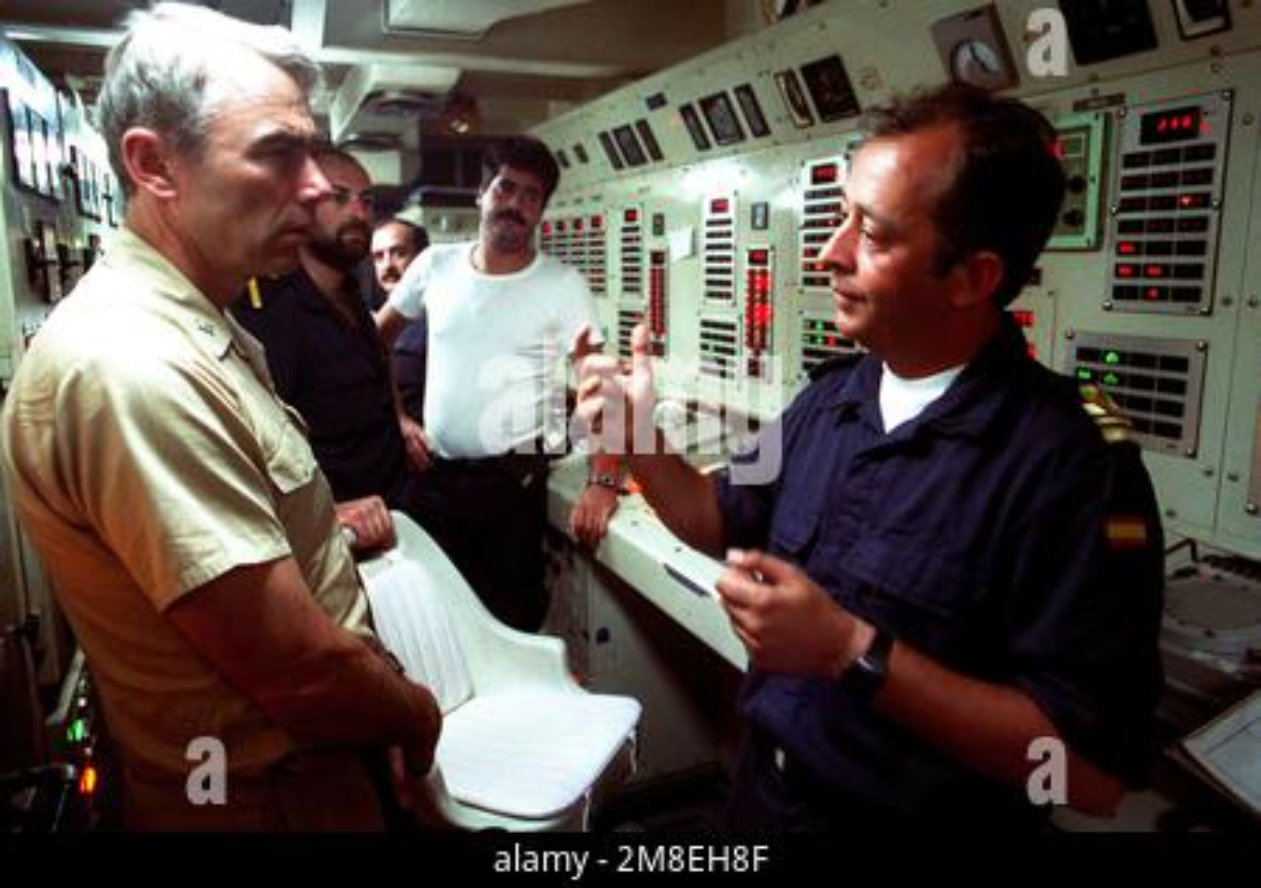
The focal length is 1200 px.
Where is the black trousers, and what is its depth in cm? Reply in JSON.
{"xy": [491, 528], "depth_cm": 276.4}
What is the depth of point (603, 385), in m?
1.62
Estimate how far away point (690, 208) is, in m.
2.89
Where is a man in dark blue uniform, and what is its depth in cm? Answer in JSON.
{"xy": [928, 519], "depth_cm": 142.9}
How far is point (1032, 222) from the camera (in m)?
1.46
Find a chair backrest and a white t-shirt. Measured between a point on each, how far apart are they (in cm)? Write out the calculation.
Chair backrest: pixel (418, 626), depth: about 212.0 cm
White t-shirt: pixel (494, 348), depth: about 269.2 cm
Gap across the image: about 54.2 cm
Depth gap = 269.2 - 212.0 = 57.2 cm
Total distance = sqrt(gap across the image^2 + depth gap^2) = sqrt(54.2^2 + 57.2^2) = 78.8 cm
